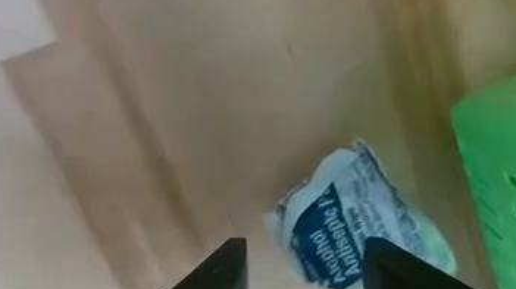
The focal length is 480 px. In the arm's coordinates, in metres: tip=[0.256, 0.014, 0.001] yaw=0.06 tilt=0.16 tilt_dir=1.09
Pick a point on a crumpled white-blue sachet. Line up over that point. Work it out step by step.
Crumpled white-blue sachet: at (355, 232)
Spot straight below the gripper: (314, 258)
Offset right in the picture ≈ 0.009 m
Offset up in the picture ≈ 0.005 m
Picture right, in the arm's axes = (cos(yaw), sin(yaw)) = (cos(0.06), sin(0.06)) = (0.998, 0.060)
Picture up, in the arm's axes = (-sin(yaw), cos(yaw)) = (-0.060, 0.998)
Move = offset right × picture right + offset up × picture up = 0.009 × (0.998, 0.060) + 0.005 × (-0.060, 0.998) = (0.009, 0.006) m
New position = tip + move = (0.256, 0.014) + (0.009, 0.006) = (0.265, 0.020) m
Distance to move = √(0.009² + 0.006²) = 0.011 m
Lined up before the move (within 0.02 m)? 0.011 < 0.02, so yes
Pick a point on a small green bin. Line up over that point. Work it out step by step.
Small green bin: at (509, 192)
Spot straight below the gripper: (314, 258)
Offset right in the picture ≈ 0.035 m
Offset up in the picture ≈ 0.020 m
Picture right, in the arm's axes = (cos(yaw), sin(yaw)) = (cos(0.06), sin(0.06)) = (0.998, 0.060)
Picture up, in the arm's axes = (-sin(yaw), cos(yaw)) = (-0.060, 0.998)
Move = offset right × picture right + offset up × picture up = 0.035 × (0.998, 0.060) + 0.020 × (-0.060, 0.998) = (0.034, 0.022) m
New position = tip + move = (0.256, 0.014) + (0.034, 0.022) = (0.290, 0.036) m
Distance to move = √(0.034² + 0.022²) = 0.040 m
Lined up before the move (within 0.02 m)? 0.040 ≥ 0.02, so no
